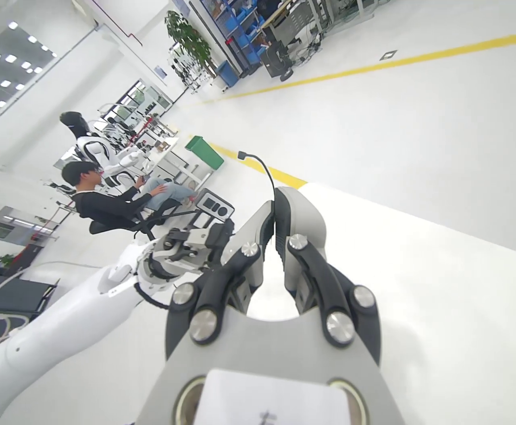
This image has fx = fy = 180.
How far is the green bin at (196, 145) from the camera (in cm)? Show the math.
Real size ~ 50.1 cm
Edge pixels: (190, 140), (221, 163)
Size in pixels = sqrt((221 - 190)**2 + (163 - 140)**2) = 39 px
Depth = focal length * real size / size in pixels = 180 * 50.1 / 39 = 231.2 cm
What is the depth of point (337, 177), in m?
1.366
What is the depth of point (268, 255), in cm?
49.4
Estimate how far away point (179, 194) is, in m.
2.196
